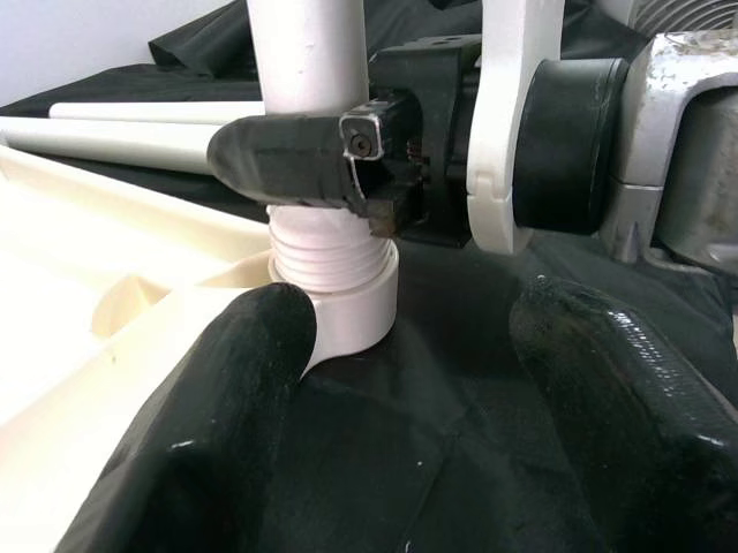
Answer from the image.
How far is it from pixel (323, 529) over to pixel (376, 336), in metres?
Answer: approximately 0.082 metres
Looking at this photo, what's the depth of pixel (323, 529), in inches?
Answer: approximately 6.0 inches
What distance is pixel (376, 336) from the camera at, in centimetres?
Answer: approximately 21.1 centimetres
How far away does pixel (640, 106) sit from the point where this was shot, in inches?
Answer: approximately 3.8 inches
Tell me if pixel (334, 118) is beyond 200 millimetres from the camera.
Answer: no
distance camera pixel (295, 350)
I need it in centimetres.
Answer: approximately 9.0 centimetres
